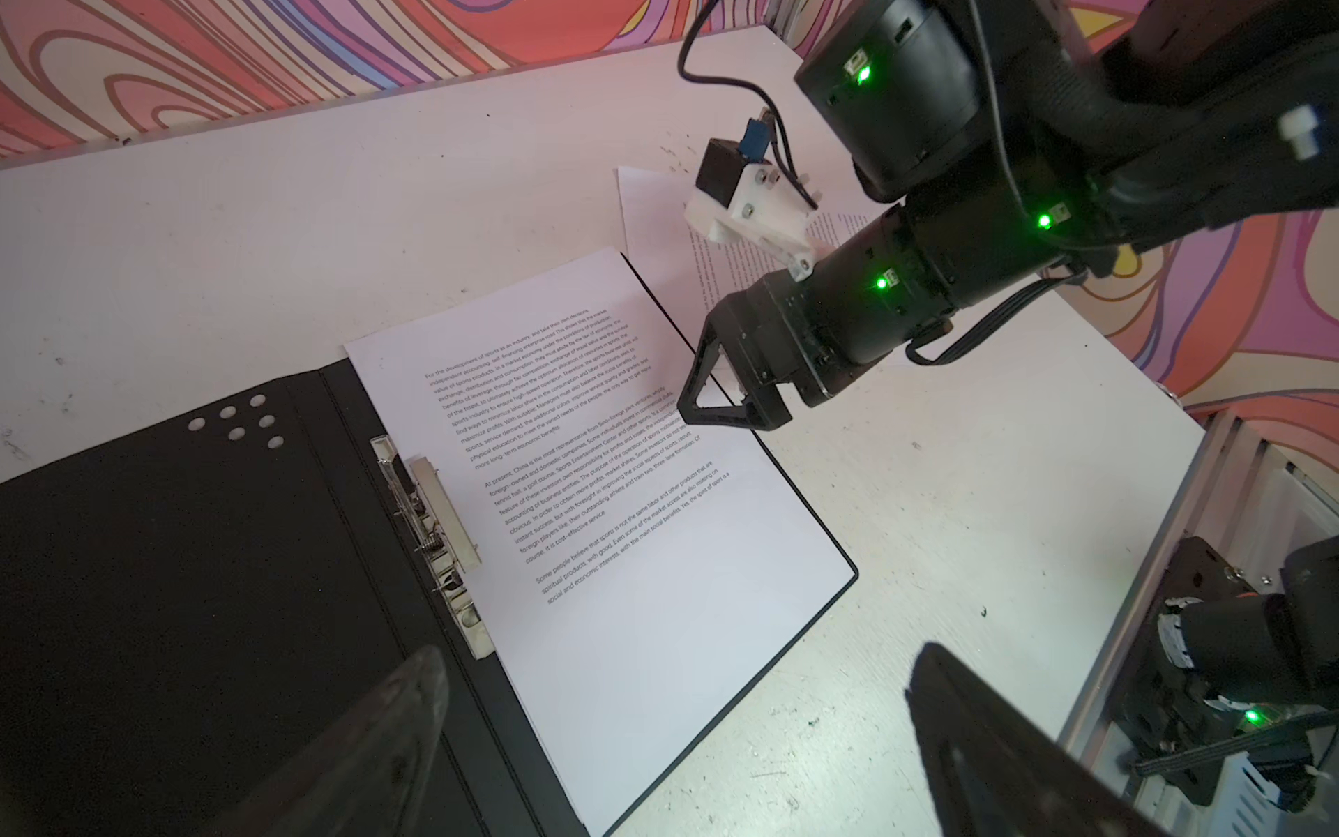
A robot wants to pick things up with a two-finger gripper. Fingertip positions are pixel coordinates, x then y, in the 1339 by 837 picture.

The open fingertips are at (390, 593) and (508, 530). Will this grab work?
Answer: Yes

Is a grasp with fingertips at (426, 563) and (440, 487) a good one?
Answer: No

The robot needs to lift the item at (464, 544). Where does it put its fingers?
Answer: [[421, 608], [503, 555]]

